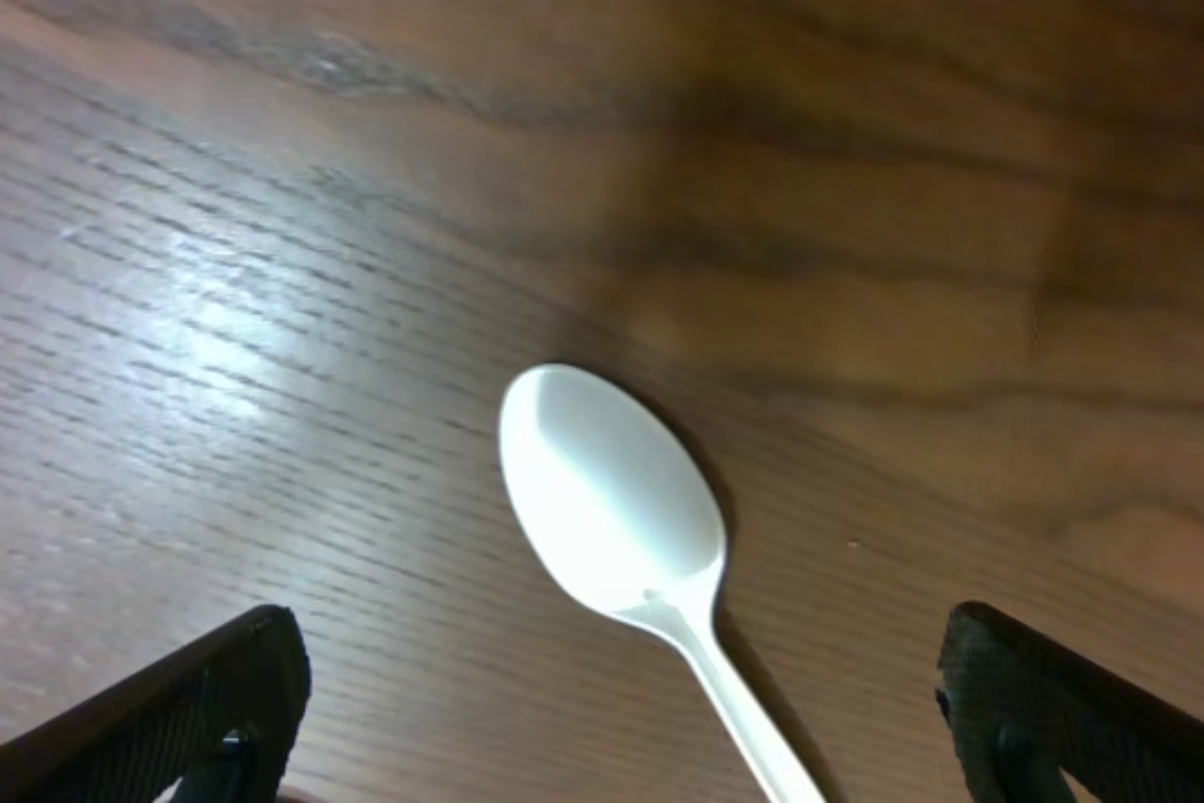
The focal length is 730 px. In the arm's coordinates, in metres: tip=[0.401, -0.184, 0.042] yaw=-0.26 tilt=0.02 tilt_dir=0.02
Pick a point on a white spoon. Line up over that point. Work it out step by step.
White spoon: pixel (612, 500)
Where the gripper would land: (603, 465)
Gap right in the picture ≈ 0.002 m
Gap up in the picture ≈ -0.008 m
Picture right, in the arm's axes = (cos(yaw), sin(yaw)) = (cos(-0.26), sin(-0.26)) = (0.966, -0.257)
Picture up, in the arm's axes = (-sin(yaw), cos(yaw)) = (0.257, 0.966)
Move = gap right * picture right + gap up * picture up = 0.002 * (0.966, -0.257) + (-0.008) * (0.257, 0.966) = (0.000, -0.008) m
New position = tip + move = (0.401, -0.184) + (0.000, -0.008) = (0.401, -0.192) m
Length of the move = sqrt(0.000^2 + (-0.008)^2) = 0.008 m
Lined up before the move (within 0.02 m)? 0.008 < 0.02, so yes
